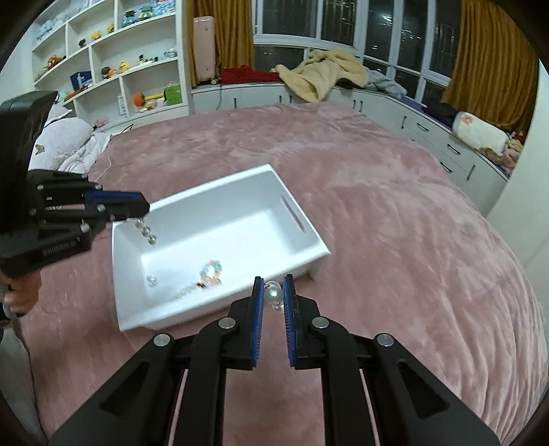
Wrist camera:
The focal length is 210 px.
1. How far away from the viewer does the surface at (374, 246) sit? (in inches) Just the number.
14.8
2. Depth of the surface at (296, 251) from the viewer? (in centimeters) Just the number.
35.7
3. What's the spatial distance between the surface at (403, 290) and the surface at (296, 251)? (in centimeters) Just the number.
20.9
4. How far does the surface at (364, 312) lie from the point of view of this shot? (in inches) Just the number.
11.6
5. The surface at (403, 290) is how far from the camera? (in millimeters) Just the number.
315
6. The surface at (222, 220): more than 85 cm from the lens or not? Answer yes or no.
no
